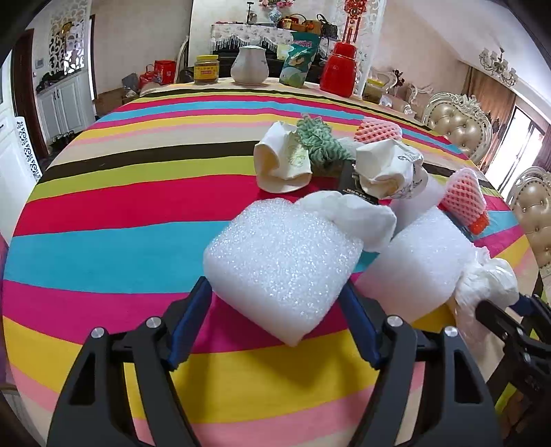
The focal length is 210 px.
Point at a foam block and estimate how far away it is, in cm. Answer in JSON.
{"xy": [282, 272], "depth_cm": 9.6}
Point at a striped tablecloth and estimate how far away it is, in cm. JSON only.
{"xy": [114, 213], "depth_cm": 16.5}
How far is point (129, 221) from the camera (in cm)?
16.2
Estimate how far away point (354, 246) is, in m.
0.110
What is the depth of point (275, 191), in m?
0.212
